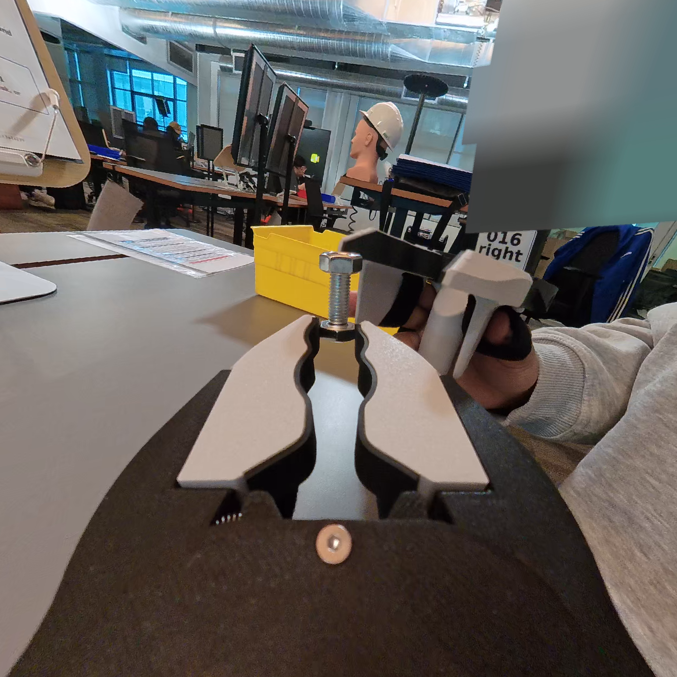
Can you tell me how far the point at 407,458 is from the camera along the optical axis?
0.068 meters

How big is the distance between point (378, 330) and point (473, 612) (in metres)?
0.085

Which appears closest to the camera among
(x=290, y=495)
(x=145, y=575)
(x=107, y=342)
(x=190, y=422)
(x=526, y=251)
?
(x=145, y=575)

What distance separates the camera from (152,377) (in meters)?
0.260

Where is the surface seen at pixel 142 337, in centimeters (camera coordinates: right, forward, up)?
(-20.6, 31.1, 0.1)

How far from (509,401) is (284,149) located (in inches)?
58.94

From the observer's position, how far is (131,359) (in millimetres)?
276

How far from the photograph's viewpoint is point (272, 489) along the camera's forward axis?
69mm

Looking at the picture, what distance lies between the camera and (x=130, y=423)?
212mm

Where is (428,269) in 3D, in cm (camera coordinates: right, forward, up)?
(5.6, 18.6, 4.3)

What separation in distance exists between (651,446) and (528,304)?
0.444ft

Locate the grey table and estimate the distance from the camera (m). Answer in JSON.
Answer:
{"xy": [120, 352], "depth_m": 0.281}

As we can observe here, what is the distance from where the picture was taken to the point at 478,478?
2.50 inches

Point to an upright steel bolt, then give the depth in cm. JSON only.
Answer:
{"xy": [339, 291], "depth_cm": 13.2}

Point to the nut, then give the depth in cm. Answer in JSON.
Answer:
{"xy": [337, 326], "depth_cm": 13.6}

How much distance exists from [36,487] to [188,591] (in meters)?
0.190

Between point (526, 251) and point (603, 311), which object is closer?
point (526, 251)

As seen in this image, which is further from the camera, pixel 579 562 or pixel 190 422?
pixel 190 422

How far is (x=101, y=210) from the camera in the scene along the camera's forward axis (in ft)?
7.141

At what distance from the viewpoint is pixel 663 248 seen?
11.624ft
